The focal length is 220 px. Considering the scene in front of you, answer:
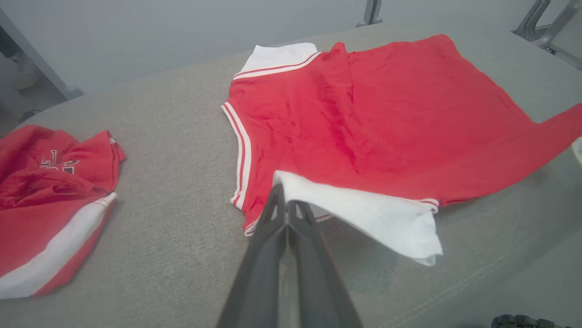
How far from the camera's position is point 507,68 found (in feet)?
1.29

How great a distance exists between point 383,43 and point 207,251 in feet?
1.55

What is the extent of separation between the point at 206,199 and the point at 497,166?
0.34 metres

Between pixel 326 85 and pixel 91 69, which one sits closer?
pixel 326 85

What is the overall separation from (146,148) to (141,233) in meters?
0.12

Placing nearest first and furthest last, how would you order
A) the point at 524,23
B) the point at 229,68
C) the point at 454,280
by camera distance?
1. the point at 454,280
2. the point at 229,68
3. the point at 524,23

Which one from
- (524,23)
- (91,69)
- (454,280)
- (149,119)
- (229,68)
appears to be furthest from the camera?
(524,23)

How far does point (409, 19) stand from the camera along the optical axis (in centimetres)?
50.6

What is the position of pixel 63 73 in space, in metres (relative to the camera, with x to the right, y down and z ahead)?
(-0.614, -0.271, 0.564)

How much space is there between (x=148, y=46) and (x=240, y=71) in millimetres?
404

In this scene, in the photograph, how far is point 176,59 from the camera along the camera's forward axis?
64.5cm

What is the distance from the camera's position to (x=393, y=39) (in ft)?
1.44

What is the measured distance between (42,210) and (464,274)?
427 mm

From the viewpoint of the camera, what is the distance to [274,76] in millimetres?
350

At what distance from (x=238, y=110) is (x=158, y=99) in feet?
0.47

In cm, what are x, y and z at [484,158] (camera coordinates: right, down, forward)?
(23.6, -1.9, 26.3)

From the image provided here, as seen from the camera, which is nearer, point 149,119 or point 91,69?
point 149,119

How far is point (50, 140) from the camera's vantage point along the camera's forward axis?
264mm

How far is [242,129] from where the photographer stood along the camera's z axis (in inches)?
11.32

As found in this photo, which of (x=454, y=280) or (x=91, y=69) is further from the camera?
(x=91, y=69)

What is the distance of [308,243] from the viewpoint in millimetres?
73

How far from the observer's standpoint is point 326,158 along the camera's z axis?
0.27 m

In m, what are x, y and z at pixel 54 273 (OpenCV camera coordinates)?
(-0.216, 0.091, 0.190)
